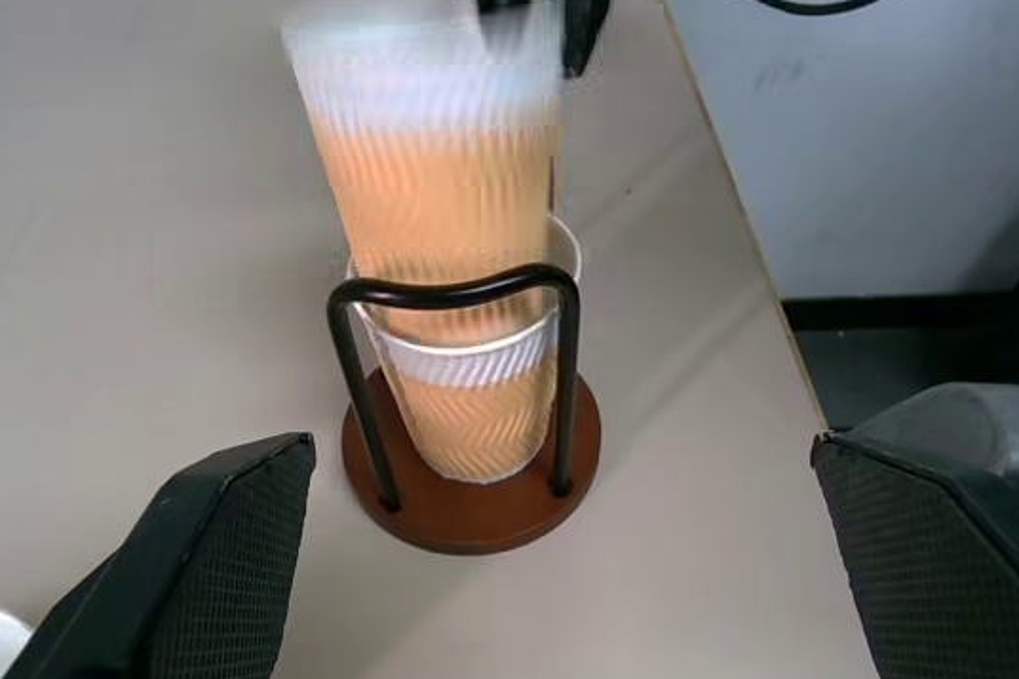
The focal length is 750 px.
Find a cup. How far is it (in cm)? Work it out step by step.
Location: (474, 404)
Edge pixels: (394, 397), (555, 383)
Apparent span = sqrt((555 - 394)^2 + (397 - 383)^2) = 162 px
True span: about 5.3 cm
Distance = focal length * true span / apparent span = 750 * 5.3 / 162 = 24.5 cm
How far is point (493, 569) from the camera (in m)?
0.269
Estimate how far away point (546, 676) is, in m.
0.247
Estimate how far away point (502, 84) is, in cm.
16.1
